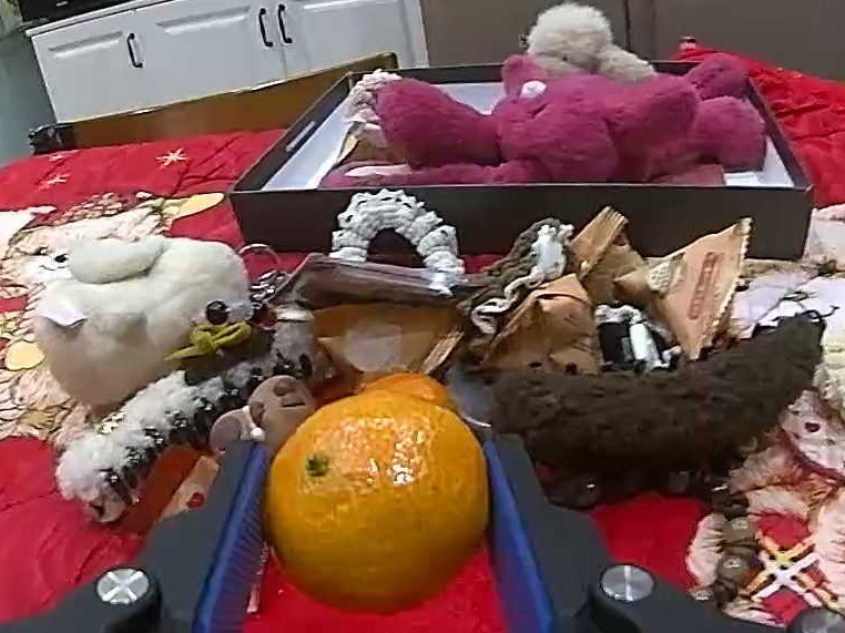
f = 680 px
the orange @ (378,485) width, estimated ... 3.4 centimeters
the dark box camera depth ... 36.8 centimeters
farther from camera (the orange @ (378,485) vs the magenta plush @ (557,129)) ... The magenta plush
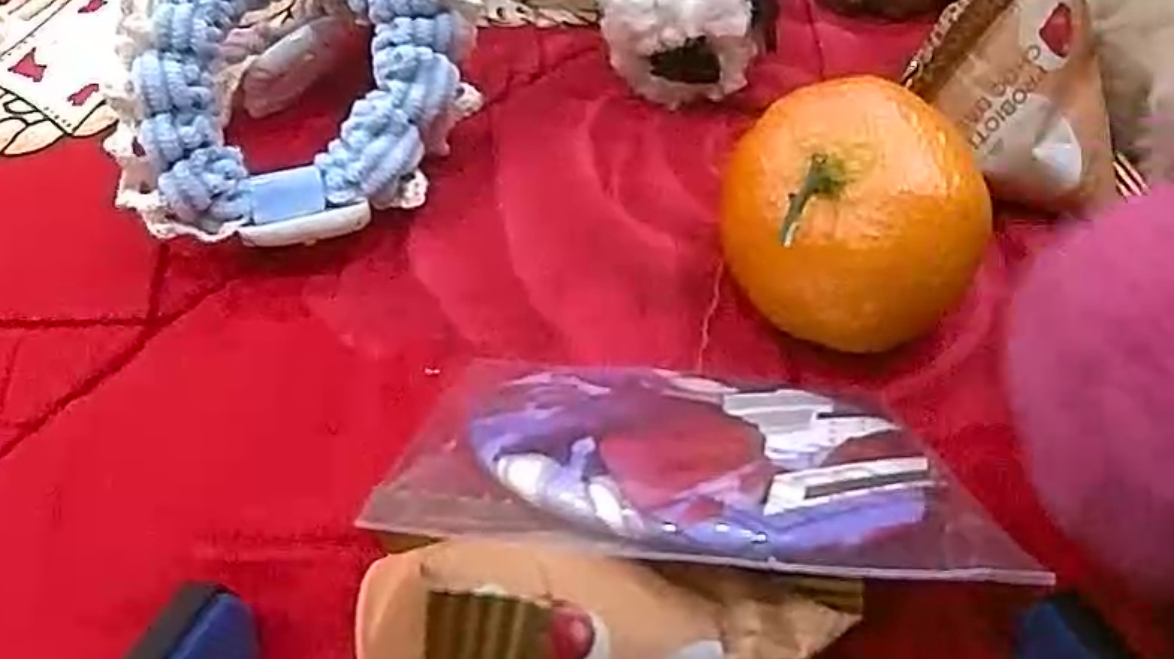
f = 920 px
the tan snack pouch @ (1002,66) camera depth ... 14.2 centimeters
